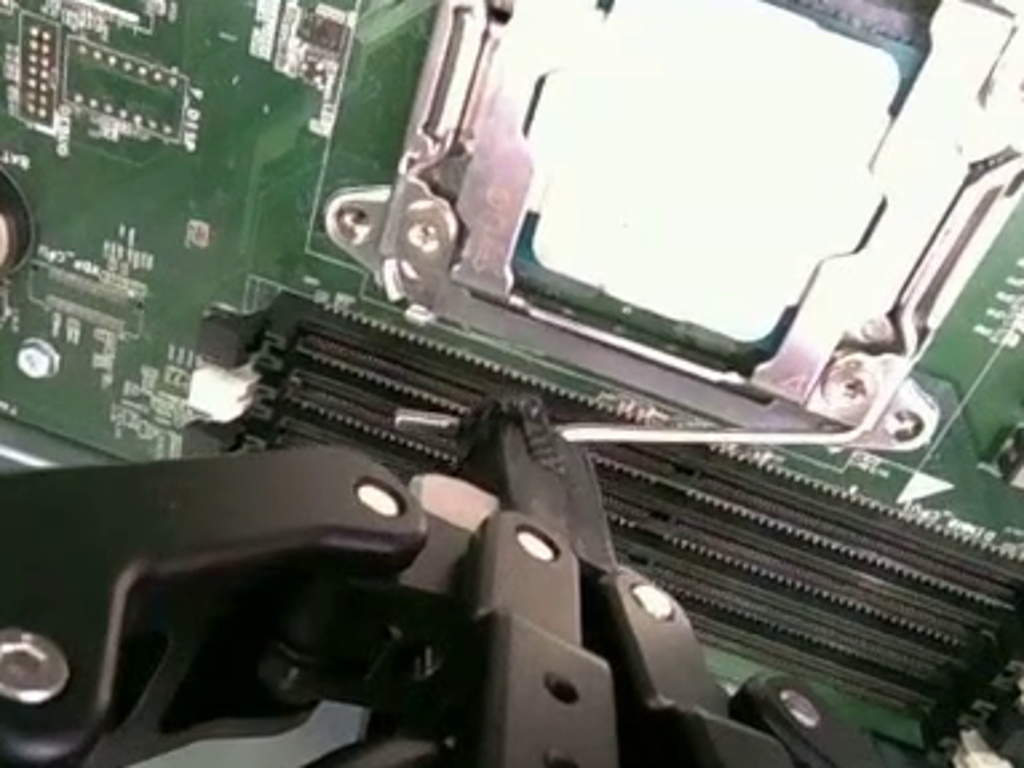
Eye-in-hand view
Query: What's the depth to the cpu located at x=720, y=148?
Result: From where the picture was taken, the cpu located at x=720, y=148 is about 146 millimetres away.
Query: I'd like to know the width of the cpu located at x=720, y=148.
Result: The cpu located at x=720, y=148 has a width of 48 millimetres.
Query: Between the thin socket lever located at x=741, y=434 and the cpu located at x=720, y=148, what's the distance?
Result: Between the thin socket lever located at x=741, y=434 and the cpu located at x=720, y=148, the distance is 49 millimetres.
Query: Report the depth value at the thin socket lever located at x=741, y=434.
Result: The distance between the camera and the thin socket lever located at x=741, y=434 comes out to 177 millimetres.
